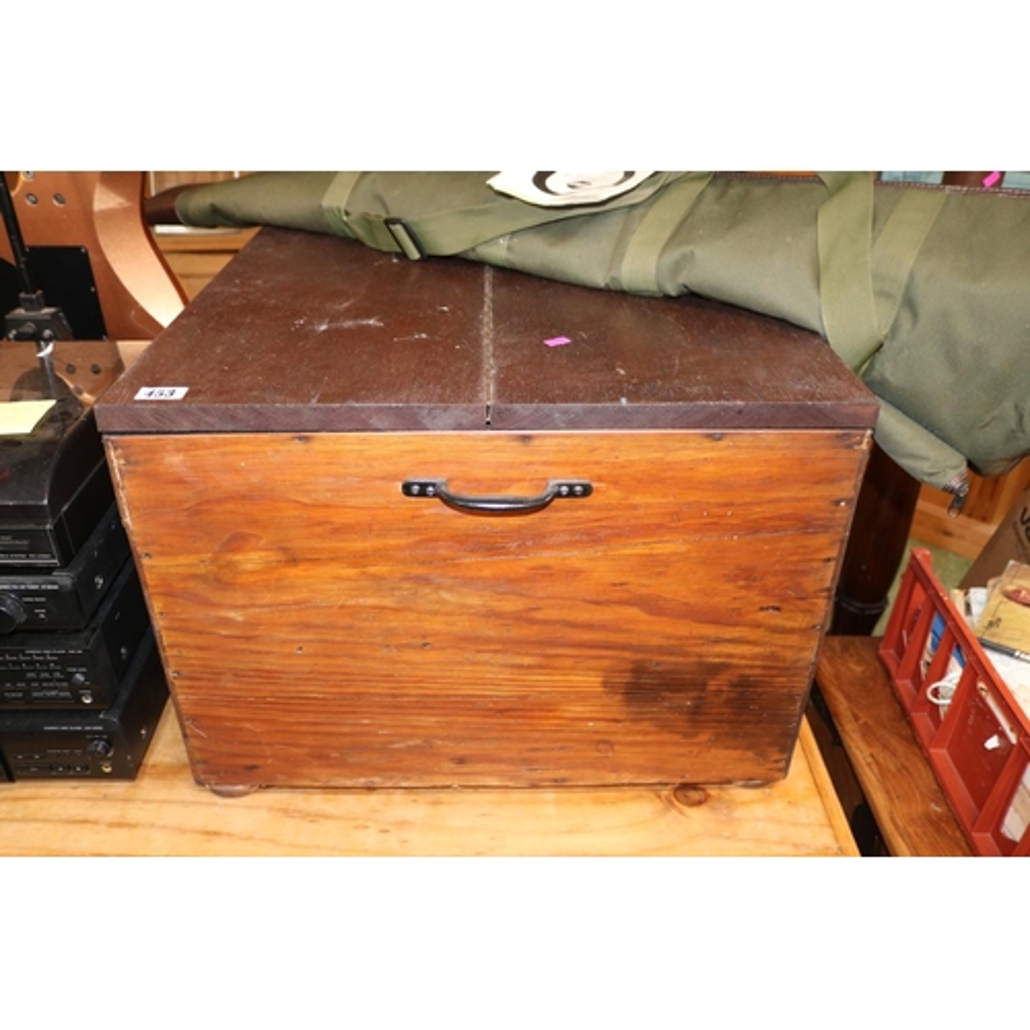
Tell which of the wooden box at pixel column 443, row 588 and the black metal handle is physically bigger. Looks like the wooden box.
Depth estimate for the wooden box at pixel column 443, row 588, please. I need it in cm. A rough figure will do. Its depth is about 117 cm.
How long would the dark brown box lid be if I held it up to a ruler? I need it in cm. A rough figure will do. 60 cm end to end.
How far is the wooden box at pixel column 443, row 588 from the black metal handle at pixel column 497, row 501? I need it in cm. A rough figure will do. About 10 cm, straight-line.
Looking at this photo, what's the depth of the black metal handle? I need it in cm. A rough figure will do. 111 cm from the camera.
